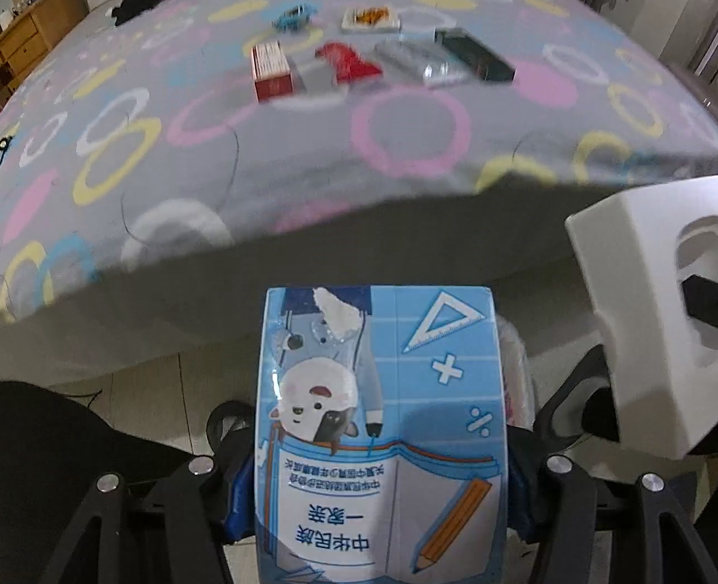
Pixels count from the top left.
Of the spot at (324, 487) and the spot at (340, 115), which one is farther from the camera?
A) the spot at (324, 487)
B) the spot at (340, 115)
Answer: B
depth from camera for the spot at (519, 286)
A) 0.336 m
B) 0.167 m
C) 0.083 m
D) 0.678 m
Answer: D
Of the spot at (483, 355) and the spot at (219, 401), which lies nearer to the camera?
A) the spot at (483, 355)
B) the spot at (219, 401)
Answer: A
